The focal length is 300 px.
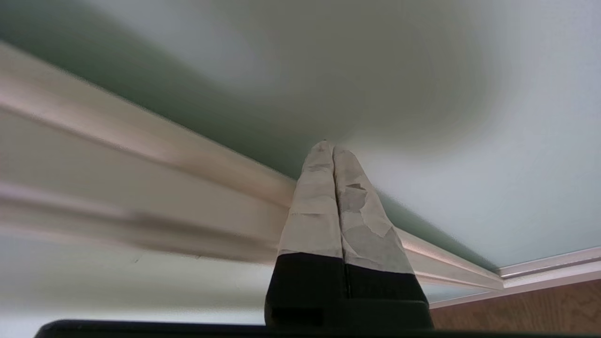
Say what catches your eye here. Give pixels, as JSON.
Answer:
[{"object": "pale frame rail", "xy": [141, 141]}]

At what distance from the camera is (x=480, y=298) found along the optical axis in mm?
748

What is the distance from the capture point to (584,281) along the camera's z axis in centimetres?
64.4
